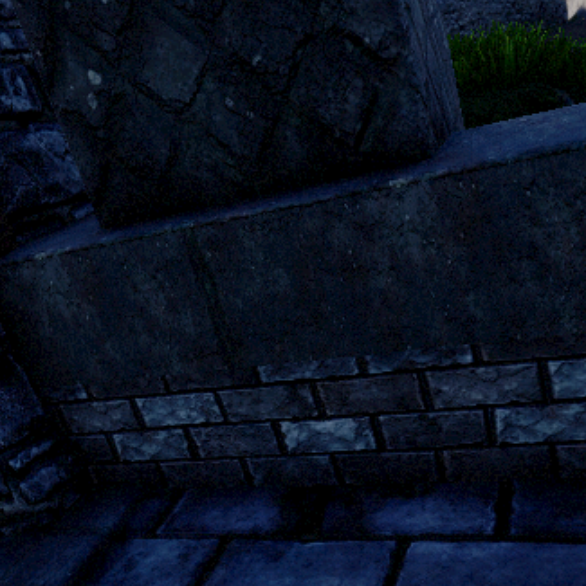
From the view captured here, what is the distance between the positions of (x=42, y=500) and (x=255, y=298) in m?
1.26

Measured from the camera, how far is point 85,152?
227 centimetres

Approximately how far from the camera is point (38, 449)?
8.03 feet

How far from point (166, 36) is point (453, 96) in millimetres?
1328

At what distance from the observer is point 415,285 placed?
1.71 meters

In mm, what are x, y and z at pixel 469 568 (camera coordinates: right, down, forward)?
(503, 776, 1586)

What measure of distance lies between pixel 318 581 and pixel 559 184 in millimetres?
1321

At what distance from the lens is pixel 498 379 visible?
1.74m

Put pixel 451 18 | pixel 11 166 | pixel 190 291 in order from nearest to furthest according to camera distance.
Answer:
1. pixel 190 291
2. pixel 11 166
3. pixel 451 18

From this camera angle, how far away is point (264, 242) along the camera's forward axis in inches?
72.1

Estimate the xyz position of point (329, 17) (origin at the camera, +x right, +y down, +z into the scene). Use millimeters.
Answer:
(118, -850, 1772)

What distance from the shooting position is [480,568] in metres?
1.58

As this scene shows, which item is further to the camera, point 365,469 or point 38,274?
point 38,274

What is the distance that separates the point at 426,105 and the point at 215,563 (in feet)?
5.47

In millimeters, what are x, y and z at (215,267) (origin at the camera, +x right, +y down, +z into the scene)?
(-246, -85, 1932)

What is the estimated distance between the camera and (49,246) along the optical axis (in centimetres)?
234

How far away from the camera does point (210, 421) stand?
2213 mm

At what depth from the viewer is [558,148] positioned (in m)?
1.44

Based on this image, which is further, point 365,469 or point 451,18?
point 451,18

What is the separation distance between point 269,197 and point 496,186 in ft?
2.56

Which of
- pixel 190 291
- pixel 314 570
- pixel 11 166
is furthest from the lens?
pixel 11 166

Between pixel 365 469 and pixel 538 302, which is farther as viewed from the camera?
pixel 365 469

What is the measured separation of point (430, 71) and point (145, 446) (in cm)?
182
